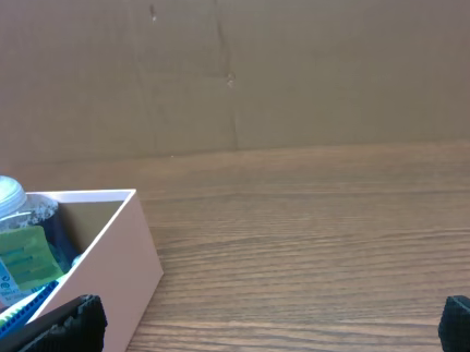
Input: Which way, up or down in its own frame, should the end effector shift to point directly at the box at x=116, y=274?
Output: down
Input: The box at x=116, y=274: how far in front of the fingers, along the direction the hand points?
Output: 6.1 inches
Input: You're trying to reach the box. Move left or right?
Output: left
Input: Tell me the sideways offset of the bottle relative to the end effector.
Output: 8.6 inches left
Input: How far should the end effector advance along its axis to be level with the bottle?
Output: 7.0 inches
